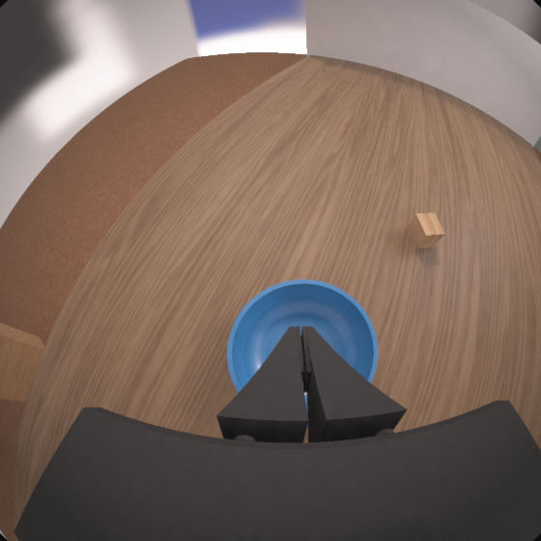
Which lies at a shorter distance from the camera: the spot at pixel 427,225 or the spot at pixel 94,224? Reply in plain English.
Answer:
The nearer one is the spot at pixel 427,225.
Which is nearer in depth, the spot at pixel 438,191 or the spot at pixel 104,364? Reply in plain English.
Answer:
It's the spot at pixel 104,364.
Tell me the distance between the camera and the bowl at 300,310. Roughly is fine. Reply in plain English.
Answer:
Around 168 mm.
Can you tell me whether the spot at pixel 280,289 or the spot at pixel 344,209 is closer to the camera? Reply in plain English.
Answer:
The spot at pixel 280,289.
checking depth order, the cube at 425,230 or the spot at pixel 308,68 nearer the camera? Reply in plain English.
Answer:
The cube at 425,230.
